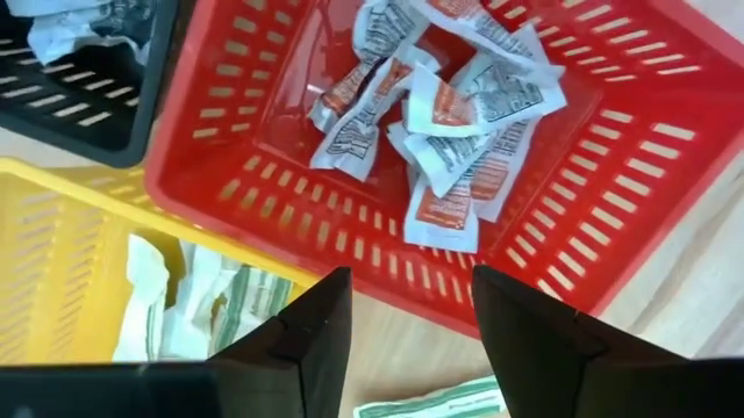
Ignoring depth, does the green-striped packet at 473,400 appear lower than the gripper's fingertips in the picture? yes
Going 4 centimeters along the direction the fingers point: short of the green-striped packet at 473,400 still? yes
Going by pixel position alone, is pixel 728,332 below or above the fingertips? below
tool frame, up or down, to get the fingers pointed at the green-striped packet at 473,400 down
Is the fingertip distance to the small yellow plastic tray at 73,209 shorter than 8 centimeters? no
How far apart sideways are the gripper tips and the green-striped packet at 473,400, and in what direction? 47 millimeters right
